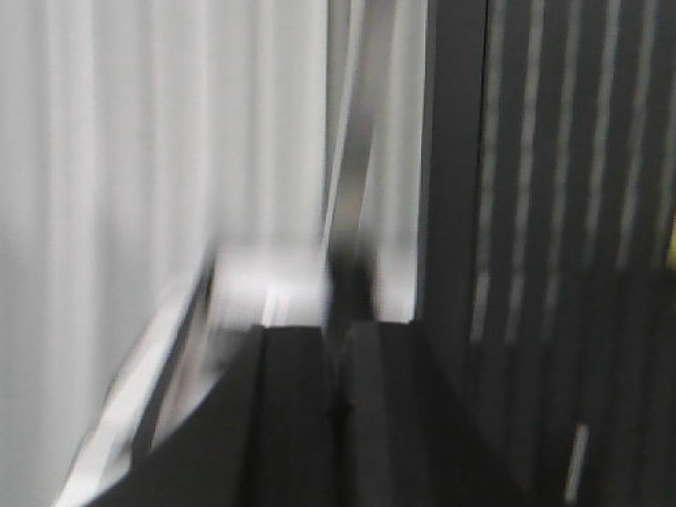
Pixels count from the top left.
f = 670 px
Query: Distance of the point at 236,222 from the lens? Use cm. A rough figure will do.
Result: 113 centimeters
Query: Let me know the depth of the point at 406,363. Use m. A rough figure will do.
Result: 0.10 meters
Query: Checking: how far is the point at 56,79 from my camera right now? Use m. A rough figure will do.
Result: 1.03 meters
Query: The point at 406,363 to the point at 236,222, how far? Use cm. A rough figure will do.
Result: 104 centimeters
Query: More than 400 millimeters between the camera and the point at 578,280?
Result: no
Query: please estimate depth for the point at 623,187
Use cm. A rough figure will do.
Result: 30 centimeters
